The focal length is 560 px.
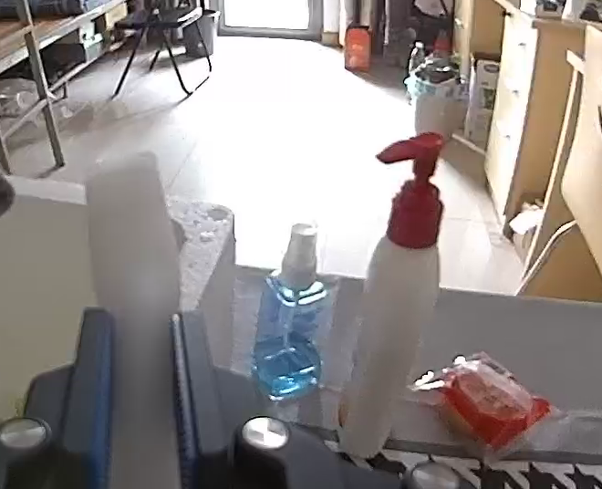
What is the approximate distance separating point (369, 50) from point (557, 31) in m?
1.905

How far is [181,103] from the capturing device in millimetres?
2689

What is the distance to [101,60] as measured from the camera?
125.42 inches

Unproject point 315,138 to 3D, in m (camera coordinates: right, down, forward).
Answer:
(0.070, -0.463, 2.455)

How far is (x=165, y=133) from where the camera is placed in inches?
94.32

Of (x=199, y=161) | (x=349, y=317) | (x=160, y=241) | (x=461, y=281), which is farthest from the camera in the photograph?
(x=199, y=161)

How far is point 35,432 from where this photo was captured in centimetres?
7.7

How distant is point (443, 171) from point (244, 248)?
3.216 ft

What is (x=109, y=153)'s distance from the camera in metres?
2.216

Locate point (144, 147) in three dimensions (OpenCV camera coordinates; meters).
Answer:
(-0.662, -0.414, 2.291)

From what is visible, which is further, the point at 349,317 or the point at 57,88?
the point at 57,88

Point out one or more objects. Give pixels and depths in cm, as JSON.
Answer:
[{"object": "blue spray bottle", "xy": [289, 319], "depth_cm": 33.4}, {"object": "red packet", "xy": [494, 396], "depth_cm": 35.2}, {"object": "red-pump bottle", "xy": [400, 292], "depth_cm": 27.4}, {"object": "white foam slab", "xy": [134, 284], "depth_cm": 13.5}]

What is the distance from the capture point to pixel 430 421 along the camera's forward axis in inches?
14.28

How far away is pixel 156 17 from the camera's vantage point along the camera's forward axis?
2745 mm

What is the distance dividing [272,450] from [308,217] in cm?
187.7

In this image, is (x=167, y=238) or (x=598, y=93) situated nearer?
(x=167, y=238)

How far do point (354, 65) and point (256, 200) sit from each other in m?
1.603

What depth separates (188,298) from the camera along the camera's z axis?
207 mm
